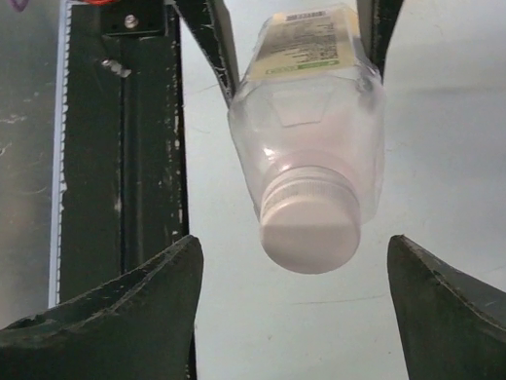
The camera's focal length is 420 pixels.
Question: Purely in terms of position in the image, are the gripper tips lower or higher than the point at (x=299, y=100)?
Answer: The gripper tips are lower in the image.

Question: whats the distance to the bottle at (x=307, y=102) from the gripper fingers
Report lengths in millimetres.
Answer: 67 mm in a straight line.

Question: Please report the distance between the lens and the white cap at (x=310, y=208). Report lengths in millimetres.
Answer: Its depth is about 153 mm.

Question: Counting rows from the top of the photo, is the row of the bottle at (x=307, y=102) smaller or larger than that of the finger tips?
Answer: The row number is smaller for the bottle at (x=307, y=102).

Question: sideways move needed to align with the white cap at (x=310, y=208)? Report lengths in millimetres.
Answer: Best guess: 6 mm right.

